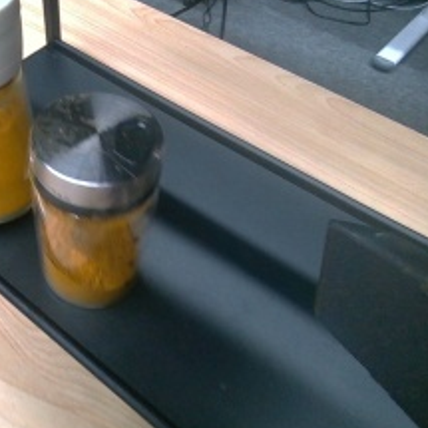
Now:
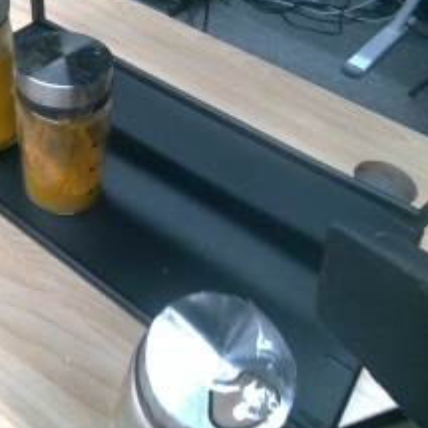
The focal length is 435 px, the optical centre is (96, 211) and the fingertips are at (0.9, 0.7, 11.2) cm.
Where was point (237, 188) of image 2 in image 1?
[303, 263]
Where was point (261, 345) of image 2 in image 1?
out of view
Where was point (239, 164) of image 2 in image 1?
[302, 229]
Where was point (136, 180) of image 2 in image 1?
[179, 254]
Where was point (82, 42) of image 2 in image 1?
[121, 111]
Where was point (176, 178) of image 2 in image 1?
[227, 251]
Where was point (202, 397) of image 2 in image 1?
out of view
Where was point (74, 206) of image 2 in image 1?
[105, 298]
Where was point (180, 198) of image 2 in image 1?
[233, 279]
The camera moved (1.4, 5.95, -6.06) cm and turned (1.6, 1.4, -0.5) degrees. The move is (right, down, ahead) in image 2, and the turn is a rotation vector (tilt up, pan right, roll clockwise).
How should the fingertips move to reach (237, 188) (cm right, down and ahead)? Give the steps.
Match in image 1: (303, 263)
Lens distortion: small
Corrected for the turn = (303, 263) rotated by (-1.6, -1.4, 0.5) degrees = (290, 276)
Disparity in y = 276 - 188 = 88 px
Pixels from centre = 276 - 211 = 65 px
Depth = (focal length * move down - pixels from centre * move ahead) / disparity = (435 * 5.95 - 65 * (-6.06)) / 88 = (2588.25 - (-393.9)) / 88 = 2982.15 / 88 = 33.9 cm
Right of the camera = (x - centre x) * depth / focal length = (237 - 96) * 33.9 / 435 = 11.0 cm
Down from the camera = (y - centre y) * depth / focal length = (188 - 211) * 33.9 / 435 = -1.8 cm
Offset = (right, down, depth) - fingertips = (11.0, -1.8, 33.9) - (0.9, 0.7, 11.2) = (10.1, -2.5, 22.7) cm
Would the fingertips close on that exact spot? no
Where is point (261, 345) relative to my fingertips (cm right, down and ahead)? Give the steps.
Match in image 1: out of view, so can't triangulate
Depth by eye: about 15.6 cm
Right of the camera = (x - centre x) * depth / focal length = (261 - 96) * 15.6 / 435 = 5.9 cm
Down from the camera = (y - centre y) * depth / focal length = (345 - 211) * 15.6 / 435 = 4.8 cm
Offset = (right, down, depth) - fingertips = (5.9, 4.8, 15.6) - (0.9, 0.7, 11.2) = (5.0, 4.1, 4.4) cm
Would the fingertips close on that exact spot? no
